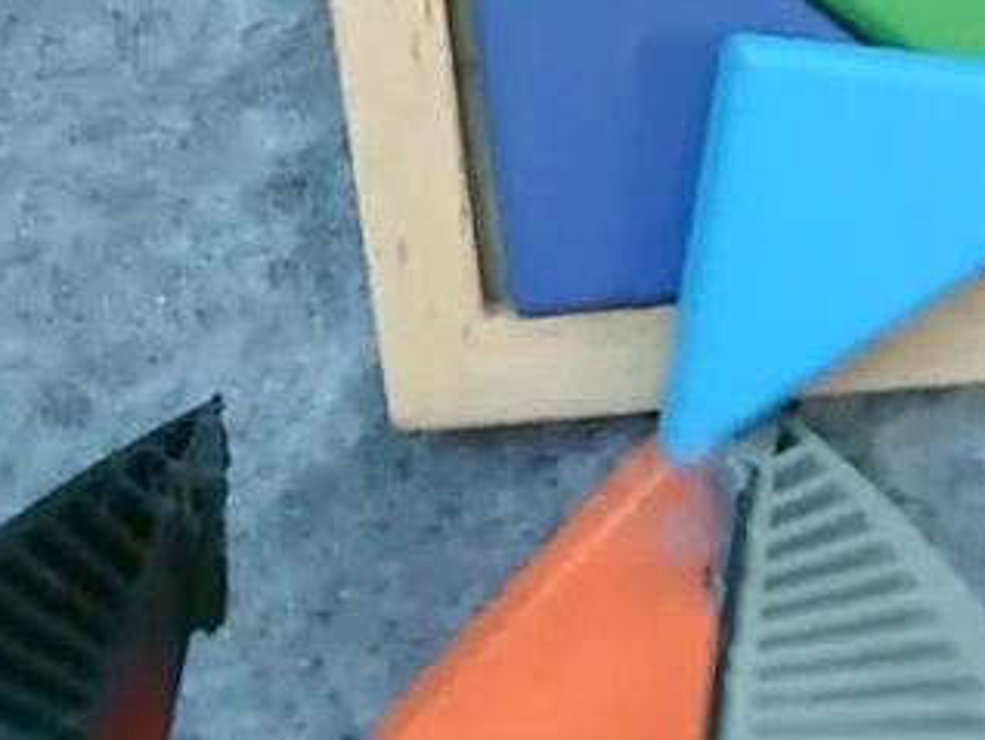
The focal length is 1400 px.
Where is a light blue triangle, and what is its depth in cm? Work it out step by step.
Pixel: (884, 202)
Edges: (796, 42), (956, 289)
Apparent size = sqrt((956 - 796)**2 + (289 - 42)**2) = 294 px
Actual size ~ 2.2 cm
Distance from the camera = focal length * actual size / apparent size = 1400 * 2.2 / 294 = 10.5 cm
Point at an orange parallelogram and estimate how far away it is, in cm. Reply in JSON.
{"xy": [549, 729], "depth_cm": 12.9}
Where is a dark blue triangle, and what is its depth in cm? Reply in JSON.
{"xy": [574, 94], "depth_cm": 11.5}
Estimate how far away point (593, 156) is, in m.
0.12
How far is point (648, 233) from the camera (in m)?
0.12
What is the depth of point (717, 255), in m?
0.11
